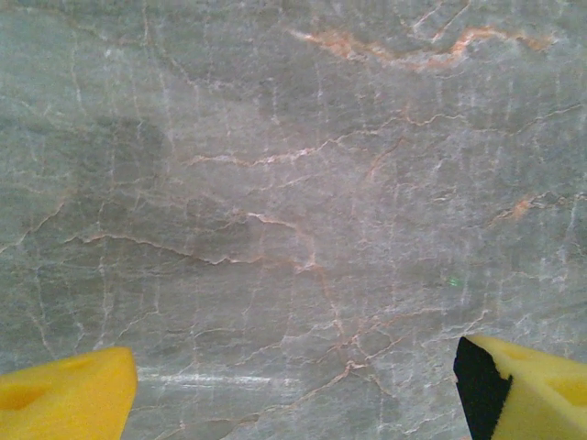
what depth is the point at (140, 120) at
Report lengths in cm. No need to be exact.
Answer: Around 13 centimeters.
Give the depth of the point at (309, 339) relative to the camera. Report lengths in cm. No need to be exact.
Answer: Roughly 18 centimeters.
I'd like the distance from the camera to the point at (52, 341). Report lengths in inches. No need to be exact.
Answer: Looks like 5 inches.
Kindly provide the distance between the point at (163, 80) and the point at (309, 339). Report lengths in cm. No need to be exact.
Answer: approx 14 centimeters
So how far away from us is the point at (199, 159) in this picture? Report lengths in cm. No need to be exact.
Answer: Approximately 14 centimeters.
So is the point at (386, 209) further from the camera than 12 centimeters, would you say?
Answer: Yep.
